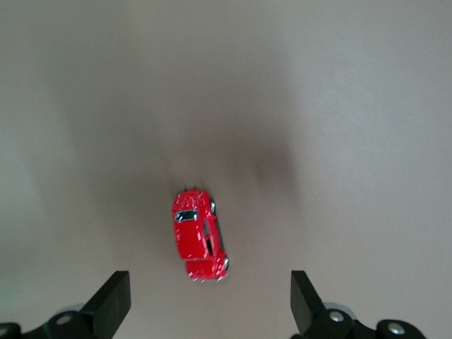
Q: Is the toy near x=198, y=238 small enough across to fit a 4 inches opening? True or false?
A: true
Q: What does the toy near x=198, y=238 measure lengthwise? Give it in inches.
A: 3.3 inches
